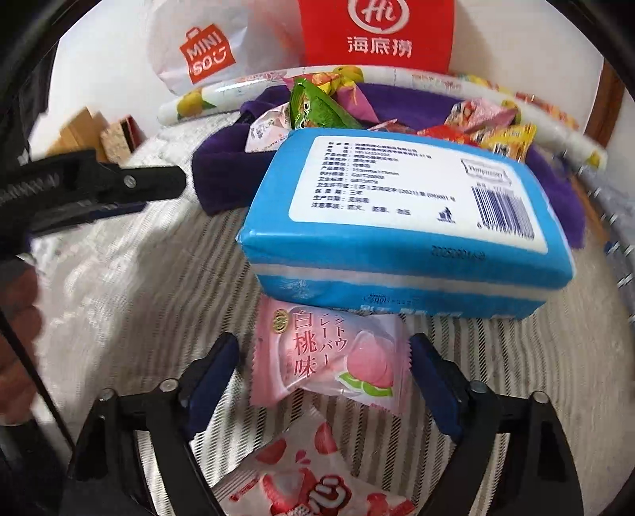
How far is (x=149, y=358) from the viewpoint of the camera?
125 millimetres

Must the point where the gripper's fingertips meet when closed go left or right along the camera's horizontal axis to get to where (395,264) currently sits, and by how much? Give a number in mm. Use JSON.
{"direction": "right", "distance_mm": 28}

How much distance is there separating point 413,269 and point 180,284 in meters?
0.15

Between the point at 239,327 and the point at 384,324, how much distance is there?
0.08m

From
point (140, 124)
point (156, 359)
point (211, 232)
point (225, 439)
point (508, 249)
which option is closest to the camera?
point (508, 249)

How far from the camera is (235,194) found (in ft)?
0.59

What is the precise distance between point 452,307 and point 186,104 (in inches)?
17.84

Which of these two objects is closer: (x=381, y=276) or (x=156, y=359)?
(x=381, y=276)

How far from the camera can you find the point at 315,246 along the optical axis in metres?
0.09

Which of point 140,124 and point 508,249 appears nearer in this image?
point 508,249

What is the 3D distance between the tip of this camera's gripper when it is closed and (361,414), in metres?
0.05

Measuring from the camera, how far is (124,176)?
0.08m

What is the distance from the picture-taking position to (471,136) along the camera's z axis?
0.615ft

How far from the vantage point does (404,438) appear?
98mm

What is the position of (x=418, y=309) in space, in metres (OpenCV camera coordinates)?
(0.051, 0.021, 0.122)

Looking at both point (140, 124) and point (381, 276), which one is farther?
point (140, 124)

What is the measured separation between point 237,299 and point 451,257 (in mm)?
121

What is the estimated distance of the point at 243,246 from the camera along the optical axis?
9.9 cm

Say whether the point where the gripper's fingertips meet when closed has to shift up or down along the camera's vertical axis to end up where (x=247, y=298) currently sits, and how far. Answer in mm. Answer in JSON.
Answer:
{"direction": "up", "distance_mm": 19}

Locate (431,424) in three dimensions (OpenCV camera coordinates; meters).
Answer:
(0.057, 0.081, 0.100)

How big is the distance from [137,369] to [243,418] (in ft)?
0.28

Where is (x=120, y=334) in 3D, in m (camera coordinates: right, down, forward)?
(-0.155, 0.049, 0.134)

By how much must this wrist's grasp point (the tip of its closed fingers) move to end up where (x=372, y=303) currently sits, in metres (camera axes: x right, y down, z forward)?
(0.024, -0.019, -0.006)

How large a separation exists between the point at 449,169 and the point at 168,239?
213 millimetres

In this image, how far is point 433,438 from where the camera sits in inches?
3.76

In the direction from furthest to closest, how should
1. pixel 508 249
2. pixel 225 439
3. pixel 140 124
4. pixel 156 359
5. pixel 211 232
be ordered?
pixel 140 124 → pixel 211 232 → pixel 156 359 → pixel 225 439 → pixel 508 249

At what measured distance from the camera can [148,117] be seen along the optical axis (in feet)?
1.54
